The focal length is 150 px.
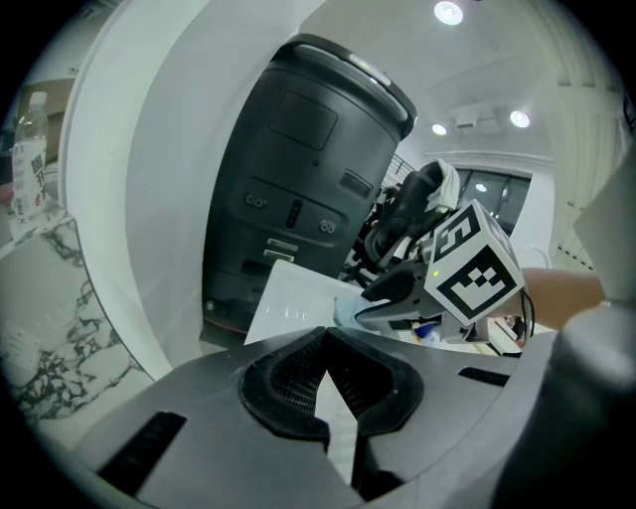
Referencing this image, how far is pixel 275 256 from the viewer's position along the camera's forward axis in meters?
0.47

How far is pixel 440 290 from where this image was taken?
98mm

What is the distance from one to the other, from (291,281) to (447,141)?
23.537ft

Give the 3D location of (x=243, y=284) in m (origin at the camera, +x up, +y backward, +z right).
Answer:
(-0.109, -0.480, -0.277)

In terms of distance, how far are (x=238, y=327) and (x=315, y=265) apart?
1.322ft

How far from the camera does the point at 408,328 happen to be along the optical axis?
0.513ft

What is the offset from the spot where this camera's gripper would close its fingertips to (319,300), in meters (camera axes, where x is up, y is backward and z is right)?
(-0.021, -0.121, -0.015)

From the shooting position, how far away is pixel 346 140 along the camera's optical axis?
1.201 ft

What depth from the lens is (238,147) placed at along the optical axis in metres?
0.31

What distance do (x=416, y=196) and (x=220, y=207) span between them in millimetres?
978

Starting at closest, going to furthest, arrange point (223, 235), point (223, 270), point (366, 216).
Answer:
point (223, 235)
point (223, 270)
point (366, 216)

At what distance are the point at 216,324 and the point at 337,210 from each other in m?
0.63

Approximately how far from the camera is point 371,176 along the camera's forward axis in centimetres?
44.9

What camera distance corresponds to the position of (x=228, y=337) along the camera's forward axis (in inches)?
19.72

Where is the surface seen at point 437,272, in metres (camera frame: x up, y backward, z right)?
(-0.016, -0.106, 0.093)

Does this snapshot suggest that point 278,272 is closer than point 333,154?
Yes

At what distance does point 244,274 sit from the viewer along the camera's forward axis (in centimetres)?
46.5

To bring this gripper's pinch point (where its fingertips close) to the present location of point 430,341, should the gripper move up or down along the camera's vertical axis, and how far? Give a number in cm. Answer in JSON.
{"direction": "down", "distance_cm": 15.1}

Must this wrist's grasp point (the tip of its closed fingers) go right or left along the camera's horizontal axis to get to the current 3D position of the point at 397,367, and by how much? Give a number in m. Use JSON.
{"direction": "right", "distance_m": 0.022}

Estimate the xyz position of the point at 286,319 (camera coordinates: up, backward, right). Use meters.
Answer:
(-0.082, -0.174, -0.046)

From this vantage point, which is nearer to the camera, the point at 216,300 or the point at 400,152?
the point at 216,300

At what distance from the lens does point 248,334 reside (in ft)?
0.42

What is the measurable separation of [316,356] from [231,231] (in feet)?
1.40

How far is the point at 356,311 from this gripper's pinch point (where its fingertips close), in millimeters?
122

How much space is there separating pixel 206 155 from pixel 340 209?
1.227 feet

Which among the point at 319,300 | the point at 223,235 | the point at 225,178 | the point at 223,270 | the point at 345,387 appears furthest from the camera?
the point at 223,270

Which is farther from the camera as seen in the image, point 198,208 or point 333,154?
point 333,154
